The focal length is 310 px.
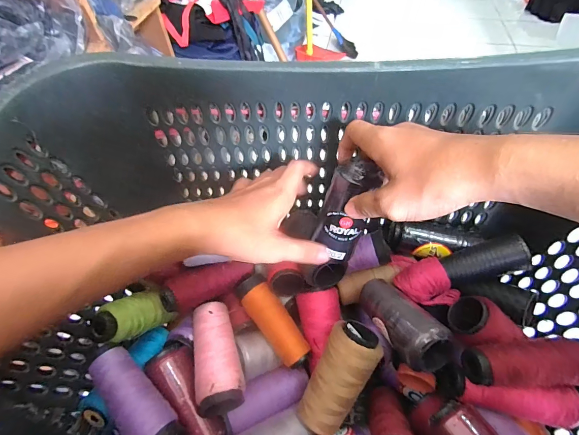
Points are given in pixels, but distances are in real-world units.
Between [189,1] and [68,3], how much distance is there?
454mm

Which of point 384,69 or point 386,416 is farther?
point 386,416

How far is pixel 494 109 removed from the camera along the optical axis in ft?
0.954

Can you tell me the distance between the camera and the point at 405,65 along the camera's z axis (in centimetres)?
27.1

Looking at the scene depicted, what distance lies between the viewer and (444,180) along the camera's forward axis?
0.196 m

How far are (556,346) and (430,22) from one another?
103.82 inches

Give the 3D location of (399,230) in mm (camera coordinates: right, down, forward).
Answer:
(138, 17, 390)

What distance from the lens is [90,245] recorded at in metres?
0.191

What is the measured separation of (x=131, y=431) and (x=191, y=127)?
29.8cm

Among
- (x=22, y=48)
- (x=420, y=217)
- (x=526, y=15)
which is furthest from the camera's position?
(x=526, y=15)

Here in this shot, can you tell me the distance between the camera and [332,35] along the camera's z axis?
6.704 feet

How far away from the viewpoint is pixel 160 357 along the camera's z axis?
343mm

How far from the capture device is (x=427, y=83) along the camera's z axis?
27.8cm

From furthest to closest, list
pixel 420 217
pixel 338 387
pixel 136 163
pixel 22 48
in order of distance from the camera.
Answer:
pixel 22 48, pixel 136 163, pixel 338 387, pixel 420 217

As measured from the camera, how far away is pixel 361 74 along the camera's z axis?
27.7 centimetres

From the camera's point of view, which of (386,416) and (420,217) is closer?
(420,217)

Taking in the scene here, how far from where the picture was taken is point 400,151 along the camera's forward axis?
220 millimetres

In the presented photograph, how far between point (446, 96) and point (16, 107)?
1.205 ft

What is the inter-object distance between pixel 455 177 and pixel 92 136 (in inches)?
12.98

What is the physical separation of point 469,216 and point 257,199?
0.284 metres

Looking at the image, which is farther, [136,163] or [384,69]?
[136,163]

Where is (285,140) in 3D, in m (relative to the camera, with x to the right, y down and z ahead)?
(-0.004, -0.086, 0.349)

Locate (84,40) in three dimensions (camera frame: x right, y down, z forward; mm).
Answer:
(-489, -422, 743)
